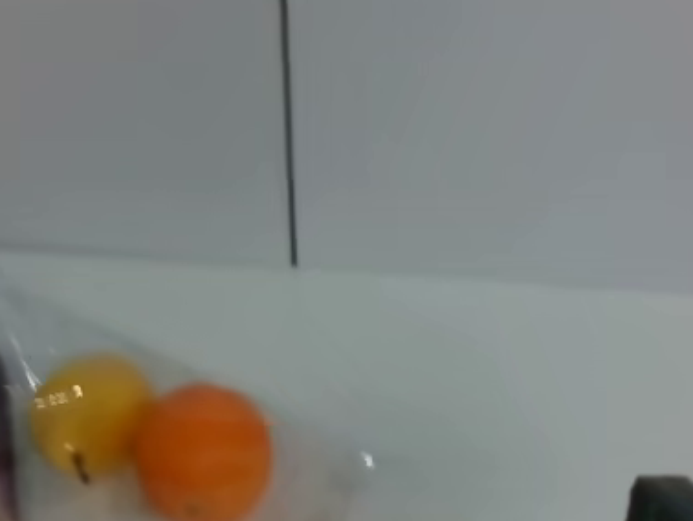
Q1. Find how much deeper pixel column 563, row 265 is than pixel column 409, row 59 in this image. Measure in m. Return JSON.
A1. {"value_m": 0.105}

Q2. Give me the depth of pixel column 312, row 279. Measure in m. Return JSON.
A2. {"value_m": 0.792}

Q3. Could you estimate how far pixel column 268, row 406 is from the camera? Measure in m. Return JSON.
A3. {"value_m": 0.695}

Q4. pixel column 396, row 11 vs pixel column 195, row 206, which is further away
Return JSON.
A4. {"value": "pixel column 195, row 206"}

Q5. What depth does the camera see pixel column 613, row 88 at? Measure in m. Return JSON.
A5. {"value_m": 0.674}

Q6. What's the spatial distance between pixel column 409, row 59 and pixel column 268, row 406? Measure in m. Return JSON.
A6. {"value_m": 0.229}

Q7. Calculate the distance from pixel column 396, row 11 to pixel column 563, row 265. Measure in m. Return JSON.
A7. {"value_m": 0.226}

